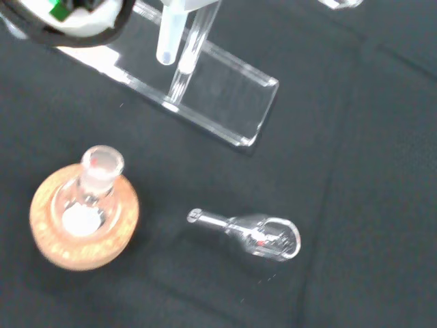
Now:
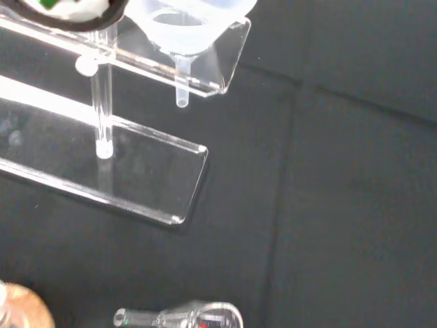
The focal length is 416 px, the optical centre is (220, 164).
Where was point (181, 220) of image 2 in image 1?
[249, 143]
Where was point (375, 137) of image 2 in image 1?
[427, 101]
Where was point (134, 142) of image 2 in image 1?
[210, 64]
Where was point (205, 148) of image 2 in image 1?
[276, 81]
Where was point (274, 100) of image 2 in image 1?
[339, 49]
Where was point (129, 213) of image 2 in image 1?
[203, 128]
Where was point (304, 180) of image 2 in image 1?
[360, 128]
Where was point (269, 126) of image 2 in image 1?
[333, 72]
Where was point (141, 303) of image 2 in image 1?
[211, 207]
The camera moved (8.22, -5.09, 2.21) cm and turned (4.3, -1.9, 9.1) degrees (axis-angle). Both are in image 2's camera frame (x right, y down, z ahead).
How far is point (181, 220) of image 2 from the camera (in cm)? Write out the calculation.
In image 1: (249, 143)
Lens distortion: small
Without the rotation = (249, 143) rotated by (-4.3, 1.9, -9.1) degrees = (262, 169)
Parallax in x = 262 - 181 = 81 px
Pixels from centre = 262 - 220 = 42 px
Depth = (focal length * move right - pixels from centre * move ahead) / parallax = (416 * 8.22 - 42 * 2.21) / 81 = (3419.52 - 92.82) / 81 = 3326.7 / 81 = 41.1 cm
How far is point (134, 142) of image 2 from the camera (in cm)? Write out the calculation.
In image 1: (210, 64)
Lens distortion: small
Without the rotation = (210, 64) rotated by (-4.3, 1.9, -9.1) degrees = (211, 98)
Parallax in x = 211 - 134 = 77 px
Pixels from centre = 211 - 220 = -9 px
Depth = (focal length * move right - pixels from centre * move ahead) / parallax = (416 * 8.22 - (-9) * 2.21) / 77 = (3419.52 - (-19.89)) / 77 = 3439.41 / 77 = 44.7 cm
